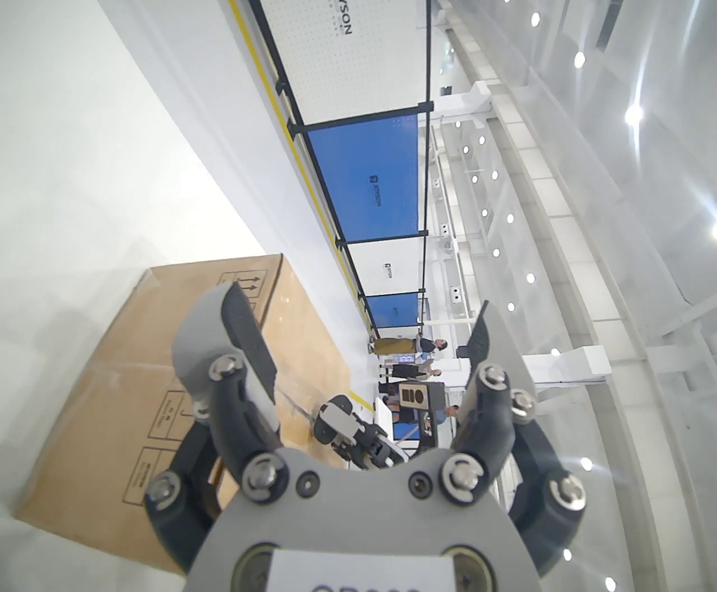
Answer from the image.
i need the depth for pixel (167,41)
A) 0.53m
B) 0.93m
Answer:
B
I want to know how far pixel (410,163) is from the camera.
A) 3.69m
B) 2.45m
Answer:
B
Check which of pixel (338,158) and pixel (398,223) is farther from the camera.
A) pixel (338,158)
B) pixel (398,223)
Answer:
B
